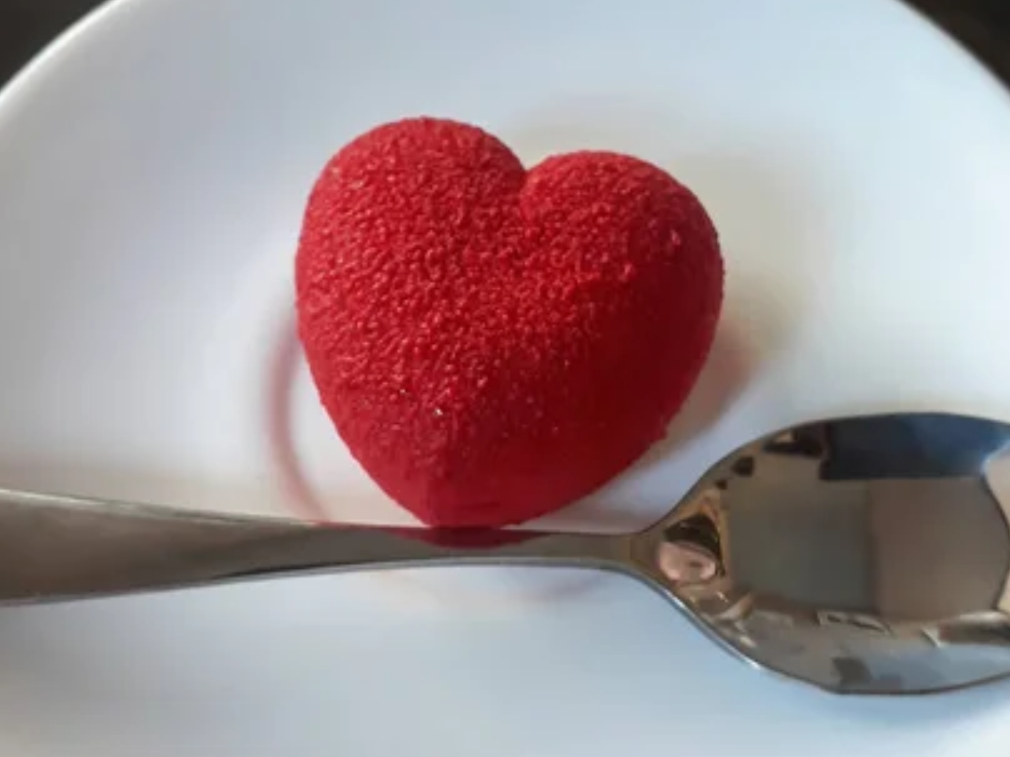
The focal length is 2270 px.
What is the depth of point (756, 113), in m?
0.313
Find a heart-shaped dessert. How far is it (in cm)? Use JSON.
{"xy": [501, 318], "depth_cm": 27.1}
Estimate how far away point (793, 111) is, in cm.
31.3
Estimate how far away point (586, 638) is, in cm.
27.0
